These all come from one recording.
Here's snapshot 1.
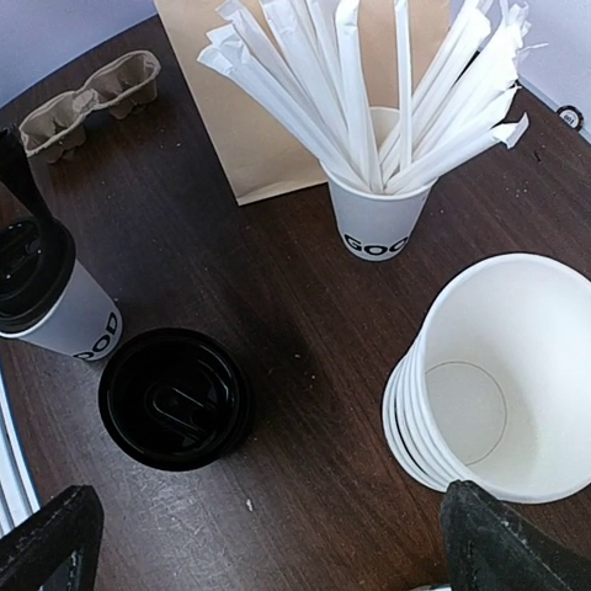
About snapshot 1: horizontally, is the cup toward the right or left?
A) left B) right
B)
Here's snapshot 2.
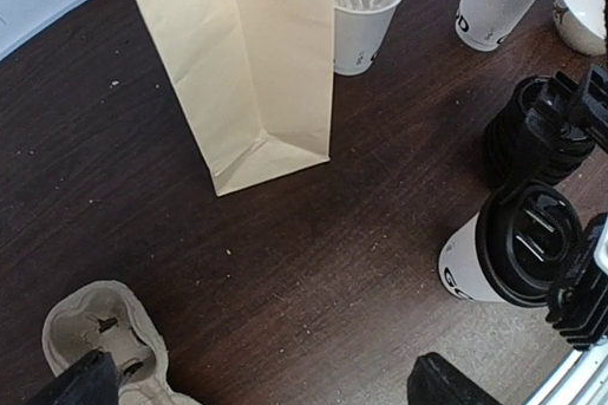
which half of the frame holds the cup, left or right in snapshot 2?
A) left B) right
B)
